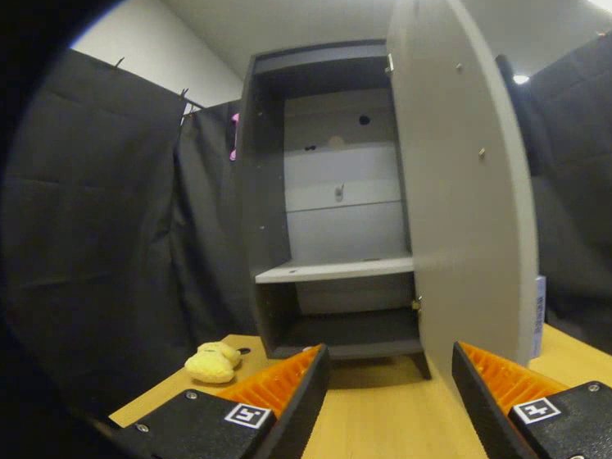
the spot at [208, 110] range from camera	50.9 inches
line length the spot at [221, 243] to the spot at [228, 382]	26.7 inches
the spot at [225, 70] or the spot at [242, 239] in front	The spot at [242, 239]
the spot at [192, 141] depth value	49.7 inches
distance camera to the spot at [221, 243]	45.1 inches
